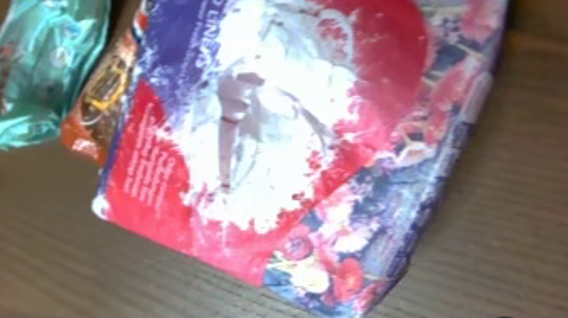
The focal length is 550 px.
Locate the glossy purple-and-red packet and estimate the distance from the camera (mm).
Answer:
(307, 100), 182 mm

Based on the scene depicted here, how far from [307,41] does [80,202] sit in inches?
6.73

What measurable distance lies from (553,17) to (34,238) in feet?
0.88

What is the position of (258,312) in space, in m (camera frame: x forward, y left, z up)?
(0.257, 0.013, -0.072)

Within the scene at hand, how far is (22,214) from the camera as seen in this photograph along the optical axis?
297 mm

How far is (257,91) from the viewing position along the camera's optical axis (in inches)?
7.24

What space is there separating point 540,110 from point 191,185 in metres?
0.13

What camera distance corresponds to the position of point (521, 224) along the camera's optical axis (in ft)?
0.73

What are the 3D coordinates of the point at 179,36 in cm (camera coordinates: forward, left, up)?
(19.2, 3.7, 4.4)

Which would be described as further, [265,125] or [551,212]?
[551,212]

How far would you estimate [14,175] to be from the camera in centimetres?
29.7

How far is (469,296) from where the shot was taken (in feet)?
0.75

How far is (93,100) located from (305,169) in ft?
0.39

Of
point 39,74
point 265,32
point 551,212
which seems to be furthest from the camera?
point 39,74

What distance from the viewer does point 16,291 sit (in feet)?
0.99

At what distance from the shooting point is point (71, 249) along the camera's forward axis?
28.8cm

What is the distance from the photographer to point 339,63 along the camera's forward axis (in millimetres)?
175

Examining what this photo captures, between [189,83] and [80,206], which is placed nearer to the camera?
[189,83]
